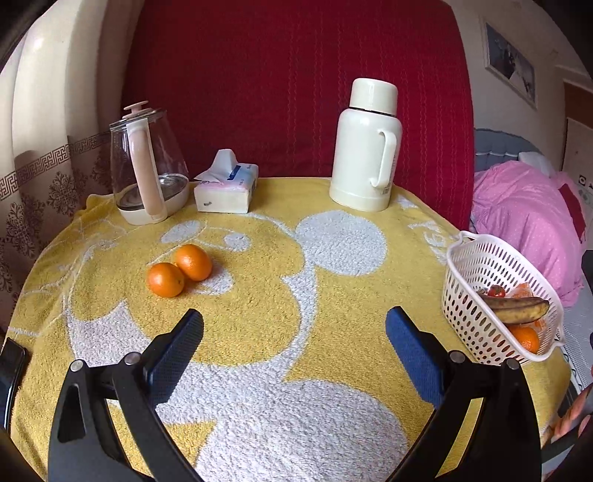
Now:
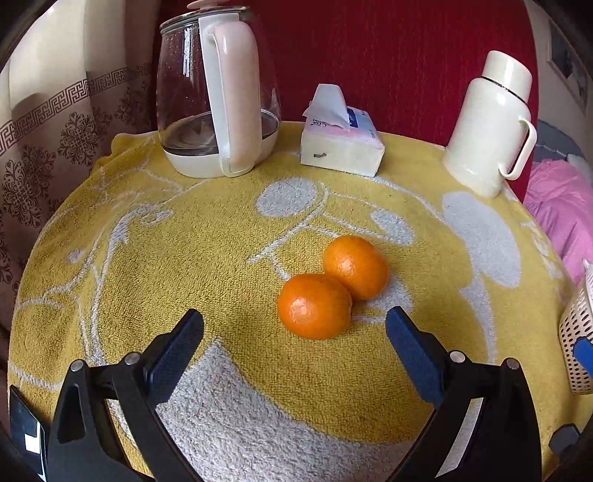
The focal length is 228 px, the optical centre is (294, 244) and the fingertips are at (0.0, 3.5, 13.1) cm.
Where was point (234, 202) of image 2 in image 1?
[150, 237]
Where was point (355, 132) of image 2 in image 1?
[228, 184]
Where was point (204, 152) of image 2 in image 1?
[138, 208]
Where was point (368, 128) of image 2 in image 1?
[242, 178]
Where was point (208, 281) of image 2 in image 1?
[127, 274]
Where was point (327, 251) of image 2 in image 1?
[176, 254]
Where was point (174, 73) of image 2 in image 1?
[119, 158]
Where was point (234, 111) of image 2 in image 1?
[143, 185]
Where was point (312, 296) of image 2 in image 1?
[159, 271]
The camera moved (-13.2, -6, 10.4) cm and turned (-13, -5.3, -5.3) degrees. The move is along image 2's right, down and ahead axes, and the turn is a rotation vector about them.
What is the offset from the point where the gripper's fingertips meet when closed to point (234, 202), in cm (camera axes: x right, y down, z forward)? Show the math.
Same point in image 1: (150, 237)
Lens distortion: too large to triangulate
Estimated depth ≈ 20.3 cm
Right of the camera ≈ -5.5 cm
Down from the camera ≈ -3.9 cm
Offset = (right, down, depth) - fingertips = (-5.5, -3.9, 20.3) - (0.0, 3.5, 13.1) = (-5.5, -7.4, 7.2) cm
Between the fingers? no
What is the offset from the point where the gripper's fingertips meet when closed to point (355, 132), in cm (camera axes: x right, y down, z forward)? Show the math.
Same point in image 1: (228, 184)
Lens distortion: too large to triangulate
Estimated depth ≈ 22.6 cm
Right of the camera ≈ 6.9 cm
Down from the camera ≈ -12.6 cm
Offset = (right, down, depth) - fingertips = (6.9, -12.6, 22.6) - (0.0, 3.5, 13.1) = (6.9, -16.1, 9.5) cm
Between the fingers? no
